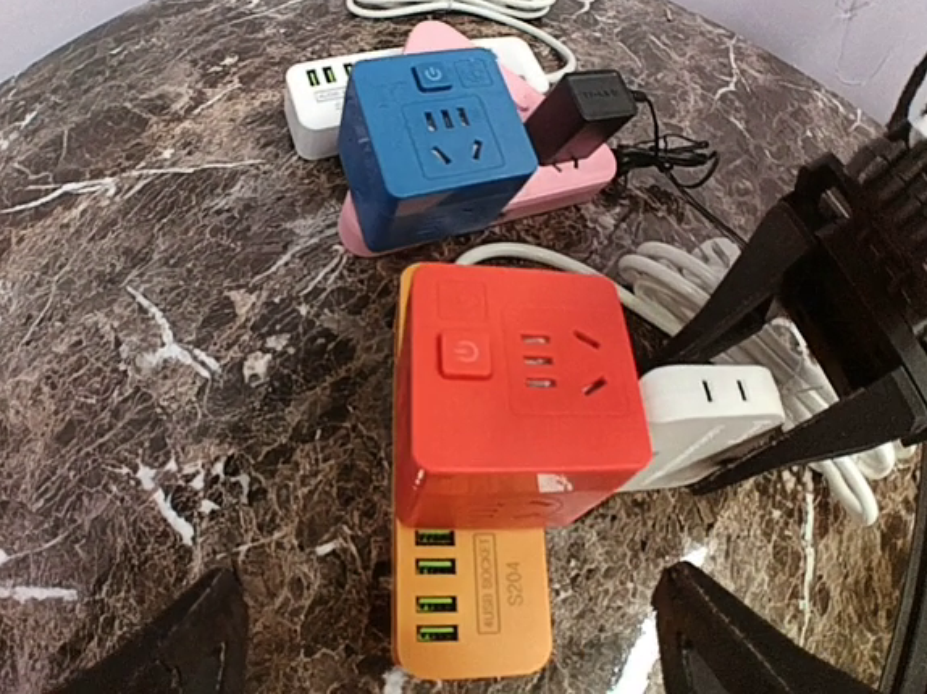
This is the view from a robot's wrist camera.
Query: The blue cube socket is the target. Which way does the black adapter have to move in the image to reach it, right or left?
Result: Left.
Query: Determine whether a 2 inches forward translation of the gripper leaves the fingertips short of the point level with the blue cube socket. Return a boolean.
Result: True
